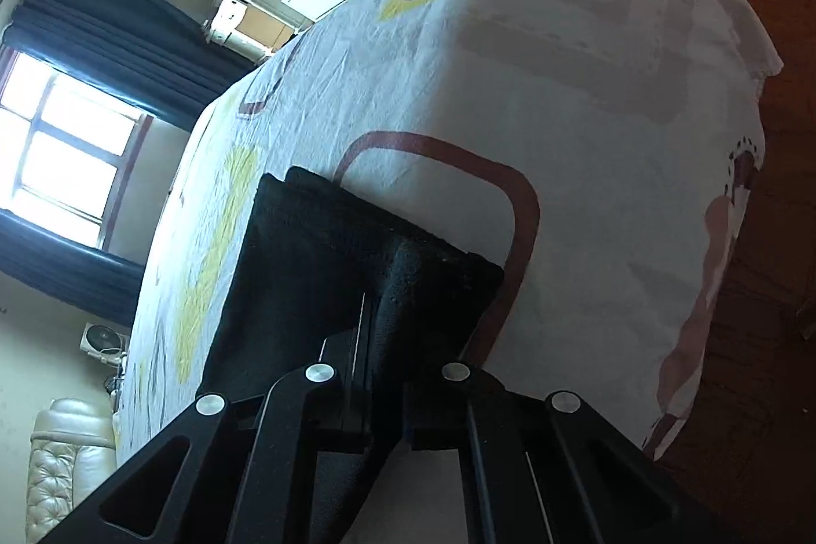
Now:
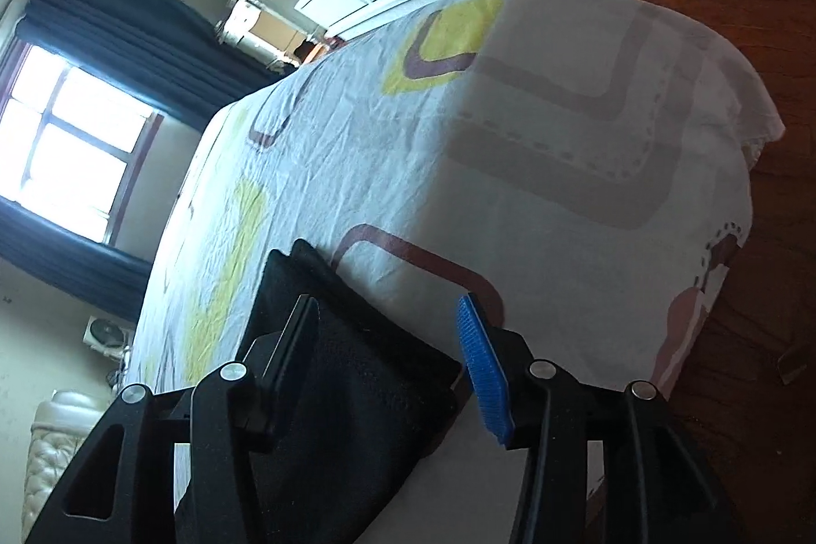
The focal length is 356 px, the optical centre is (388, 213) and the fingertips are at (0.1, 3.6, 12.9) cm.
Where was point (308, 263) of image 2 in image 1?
[306, 184]
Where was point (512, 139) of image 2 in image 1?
[523, 30]
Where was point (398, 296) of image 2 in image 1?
[417, 196]
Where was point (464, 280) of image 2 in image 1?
[490, 174]
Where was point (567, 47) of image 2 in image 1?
out of view
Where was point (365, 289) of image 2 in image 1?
[376, 196]
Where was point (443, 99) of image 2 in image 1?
[447, 3]
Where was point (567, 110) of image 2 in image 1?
[575, 8]
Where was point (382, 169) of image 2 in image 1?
[385, 78]
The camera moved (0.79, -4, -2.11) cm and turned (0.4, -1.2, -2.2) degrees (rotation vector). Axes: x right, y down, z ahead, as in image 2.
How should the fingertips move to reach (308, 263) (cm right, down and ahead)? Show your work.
In image 1: (306, 184)
Lens distortion: small
Corrected for the turn = (306, 184) rotated by (-0.4, 1.2, 2.2) degrees = (315, 184)
Shift in y = 184 - 263 = -79 px
Pixels from centre = 184 - 213 = -29 px
Depth = (focal length * move down - pixels from centre * move ahead) / shift = (356 * (-4) - (-29) * (-2.11)) / (-79) = (-1424 - 61.19) / (-79) = -1485.19 / (-79) = 18.8 cm
Right of the camera = (x - centre x) * depth / focal length = (308 - 388) * 18.8 / 356 = -4.2 cm
Down from the camera = (y - centre y) * depth / focal length = (263 - 213) * 18.8 / 356 = 2.6 cm
From the fingertips = (right, down, depth) - fingertips = (-4.2, 2.6, 18.8) - (0.1, 3.6, 12.9) = (-4.3, -1.0, 5.9) cm
If I closed now, would that point be between the fingertips? no
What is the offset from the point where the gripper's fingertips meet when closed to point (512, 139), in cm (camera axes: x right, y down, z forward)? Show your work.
In image 1: (523, 30)
Lens distortion: too large to triangulate
Estimated depth ~ 14.0 cm
Right of the camera ~ 5.1 cm
Down from the camera ~ -3.1 cm
From the fingertips = (right, down, depth) - fingertips = (5.1, -3.1, 14.0) - (0.1, 3.6, 12.9) = (5.0, -6.7, 1.1) cm
If I closed now, would that point be between the fingertips? no
